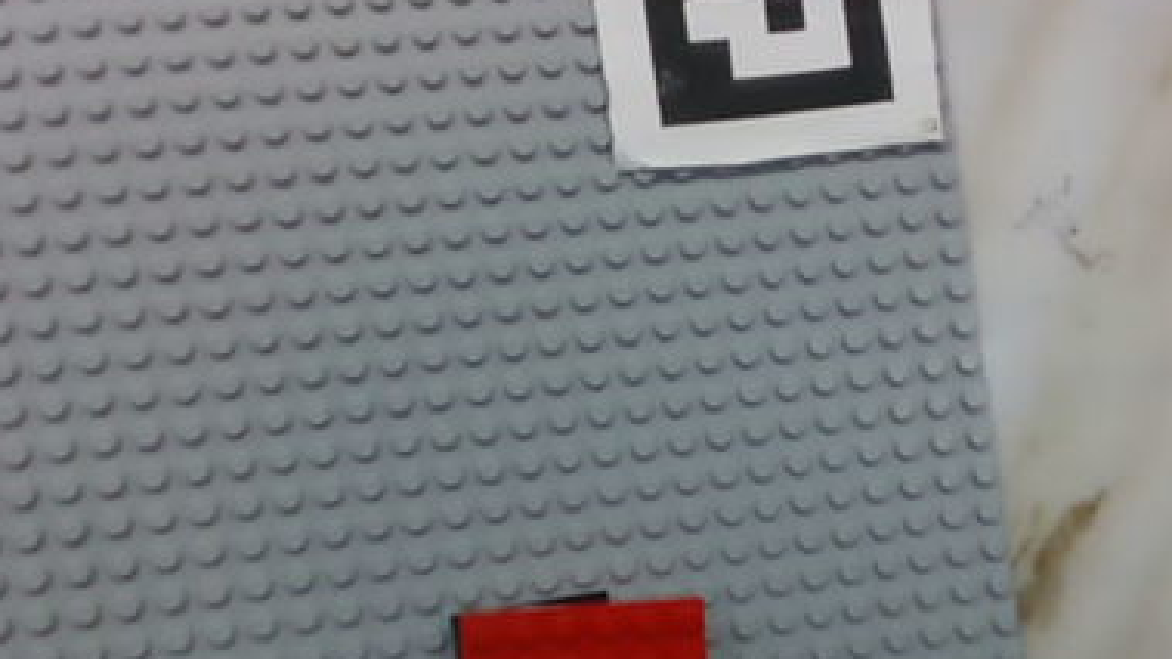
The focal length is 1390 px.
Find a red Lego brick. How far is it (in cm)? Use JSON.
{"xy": [579, 648], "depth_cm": 27.1}
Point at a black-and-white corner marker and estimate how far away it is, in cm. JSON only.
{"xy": [765, 4], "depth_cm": 29.1}
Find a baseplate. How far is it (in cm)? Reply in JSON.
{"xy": [202, 357], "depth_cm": 27.3}
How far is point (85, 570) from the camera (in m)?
0.268
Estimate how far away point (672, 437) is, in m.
0.288
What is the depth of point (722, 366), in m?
0.291
